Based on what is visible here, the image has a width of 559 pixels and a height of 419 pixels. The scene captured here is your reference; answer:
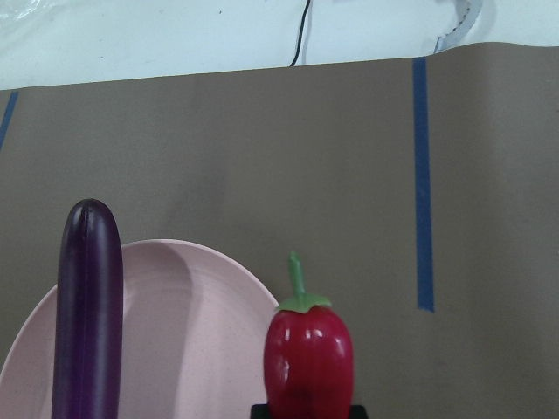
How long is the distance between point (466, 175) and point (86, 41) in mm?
523

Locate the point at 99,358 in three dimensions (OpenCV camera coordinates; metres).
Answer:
(-0.112, 0.091, 0.252)

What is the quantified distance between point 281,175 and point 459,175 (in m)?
0.130

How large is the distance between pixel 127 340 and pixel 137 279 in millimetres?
45

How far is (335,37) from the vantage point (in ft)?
1.440

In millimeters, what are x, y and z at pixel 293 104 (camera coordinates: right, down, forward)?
(11, -90, 339)

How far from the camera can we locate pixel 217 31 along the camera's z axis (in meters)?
0.497

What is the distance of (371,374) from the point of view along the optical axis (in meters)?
0.257

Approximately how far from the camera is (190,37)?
0.506 m

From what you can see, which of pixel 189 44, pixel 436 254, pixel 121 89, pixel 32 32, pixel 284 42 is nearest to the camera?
pixel 436 254

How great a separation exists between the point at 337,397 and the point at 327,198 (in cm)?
18.7

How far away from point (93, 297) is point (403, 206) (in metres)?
0.214

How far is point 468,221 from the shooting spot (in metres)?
0.273

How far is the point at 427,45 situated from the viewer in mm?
403

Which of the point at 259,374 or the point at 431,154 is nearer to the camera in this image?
the point at 259,374

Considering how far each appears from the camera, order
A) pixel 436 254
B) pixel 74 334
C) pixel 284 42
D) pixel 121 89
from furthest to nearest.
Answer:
pixel 284 42, pixel 121 89, pixel 436 254, pixel 74 334

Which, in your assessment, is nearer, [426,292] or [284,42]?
[426,292]

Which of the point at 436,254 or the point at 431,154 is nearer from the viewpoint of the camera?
the point at 436,254

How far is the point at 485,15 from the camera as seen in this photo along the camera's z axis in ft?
1.260

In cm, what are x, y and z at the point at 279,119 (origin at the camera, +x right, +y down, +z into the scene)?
(0.0, -7.7, 33.8)

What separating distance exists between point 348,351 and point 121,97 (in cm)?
34.4

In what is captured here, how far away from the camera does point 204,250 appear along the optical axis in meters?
0.278

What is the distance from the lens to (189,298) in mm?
295
